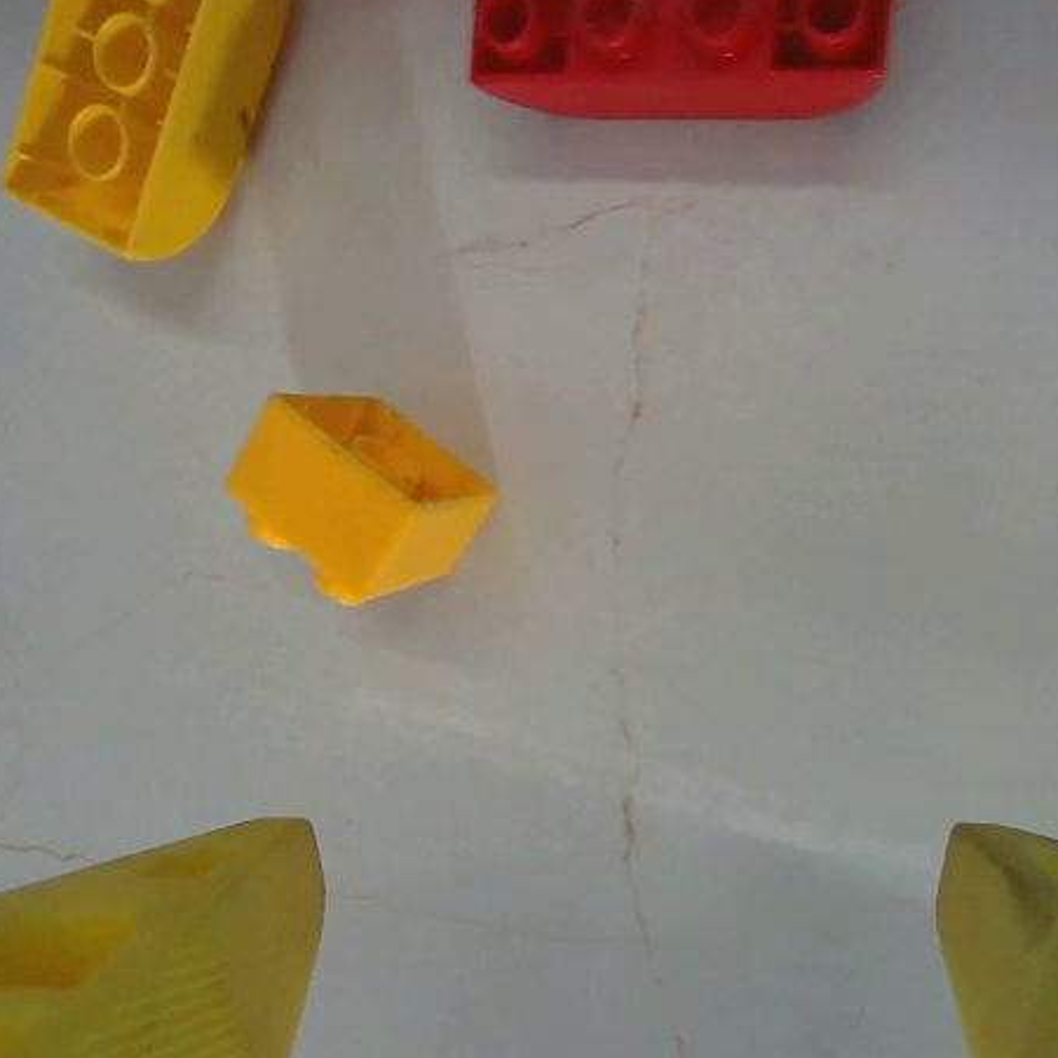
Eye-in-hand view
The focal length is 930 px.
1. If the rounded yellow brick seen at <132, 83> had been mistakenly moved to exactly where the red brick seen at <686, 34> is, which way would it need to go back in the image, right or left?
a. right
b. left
b
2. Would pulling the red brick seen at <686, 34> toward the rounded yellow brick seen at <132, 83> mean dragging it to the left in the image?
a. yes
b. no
a
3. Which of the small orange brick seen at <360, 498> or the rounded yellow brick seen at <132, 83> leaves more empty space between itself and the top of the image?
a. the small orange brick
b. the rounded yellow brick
a
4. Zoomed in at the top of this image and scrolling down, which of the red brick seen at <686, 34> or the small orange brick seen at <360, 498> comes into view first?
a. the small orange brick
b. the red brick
b
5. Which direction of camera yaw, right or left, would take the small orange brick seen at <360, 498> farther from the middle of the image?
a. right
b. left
a
